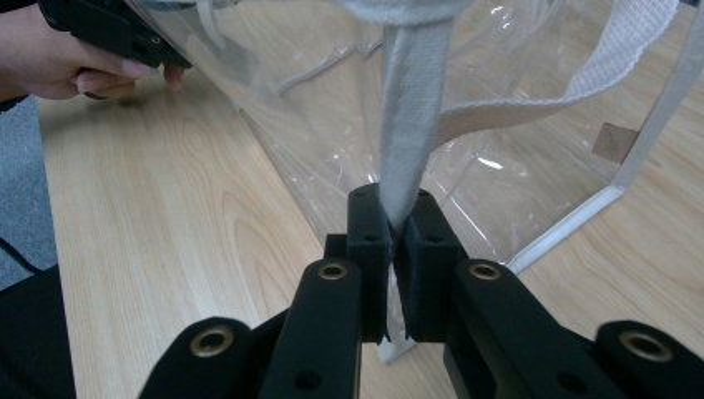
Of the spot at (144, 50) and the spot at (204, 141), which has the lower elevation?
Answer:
The spot at (204, 141)
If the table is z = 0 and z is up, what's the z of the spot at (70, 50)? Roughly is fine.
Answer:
Approximately 4 in
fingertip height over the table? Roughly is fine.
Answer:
Approximately 5 in
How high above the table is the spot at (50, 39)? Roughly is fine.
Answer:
Approximately 4 in
